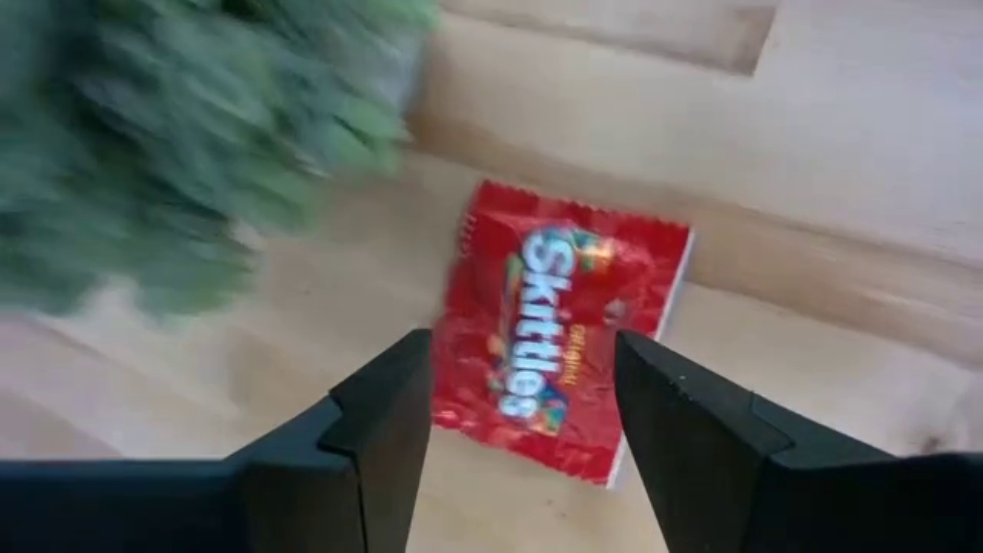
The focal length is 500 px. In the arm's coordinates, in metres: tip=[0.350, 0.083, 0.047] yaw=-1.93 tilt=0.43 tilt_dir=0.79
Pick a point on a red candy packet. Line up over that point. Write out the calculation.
Red candy packet: pixel (569, 268)
Where the gripper would land: (582, 310)
Gap right in the image ≈ -0.005 m
Gap up in the image ≈ 0.013 m
Image right, in the arm's axes = (cos(yaw), sin(yaw)) = (cos(-1.93), sin(-1.93)) = (-0.352, -0.936)
Image up, in the arm's axes = (-sin(yaw), cos(yaw)) = (0.936, -0.352)
Move = gap right * image right + gap up * image up = -0.005 * (-0.352, -0.936) + 0.013 * (0.936, -0.352) = (0.014, 0.000) m
New position = tip + move = (0.350, 0.083) + (0.014, 0.000) = (0.364, 0.083) m
Length of the move = sqrt(0.014^2 + 0.000^2) = 0.014 m
Already lined up (within 0.02 m)? 0.014 < 0.02, so yes
